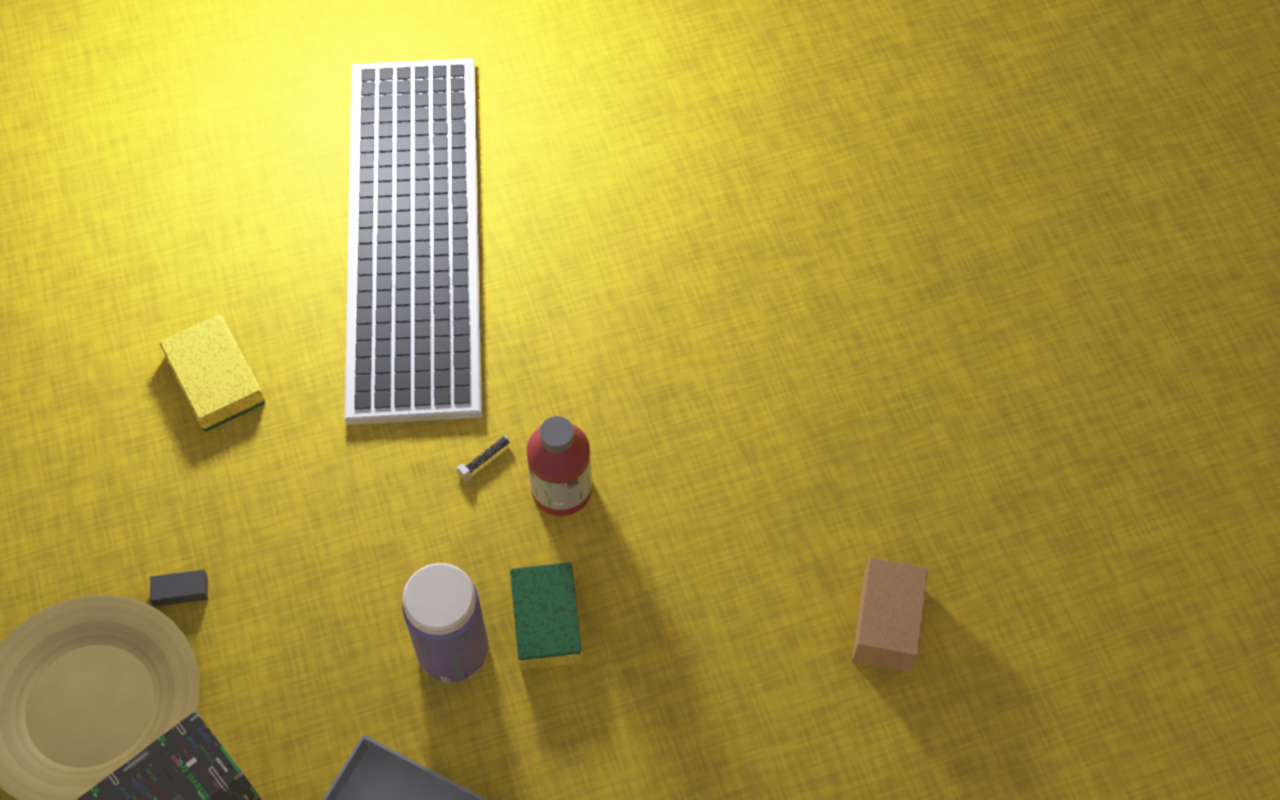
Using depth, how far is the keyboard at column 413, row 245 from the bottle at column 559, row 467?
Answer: 1.1 feet.
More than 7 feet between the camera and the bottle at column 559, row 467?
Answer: No.
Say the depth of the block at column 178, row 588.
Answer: 5.0 feet.
